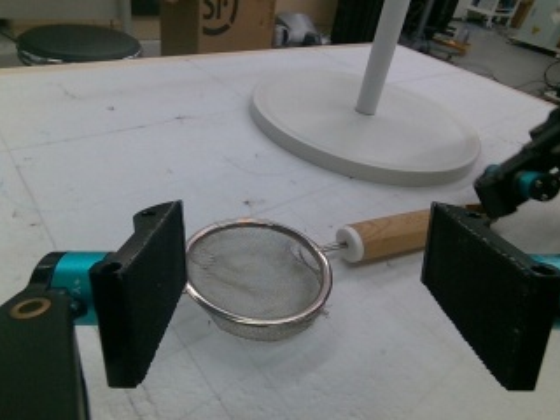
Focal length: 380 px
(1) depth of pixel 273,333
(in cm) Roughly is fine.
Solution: 16 cm
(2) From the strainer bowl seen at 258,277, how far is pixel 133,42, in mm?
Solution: 1106 mm
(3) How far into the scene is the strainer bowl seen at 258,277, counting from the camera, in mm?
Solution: 189 mm
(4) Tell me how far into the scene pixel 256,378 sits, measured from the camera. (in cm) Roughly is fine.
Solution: 15 cm
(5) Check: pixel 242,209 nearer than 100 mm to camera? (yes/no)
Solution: no
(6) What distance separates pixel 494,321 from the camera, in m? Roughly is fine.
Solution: 0.08 m
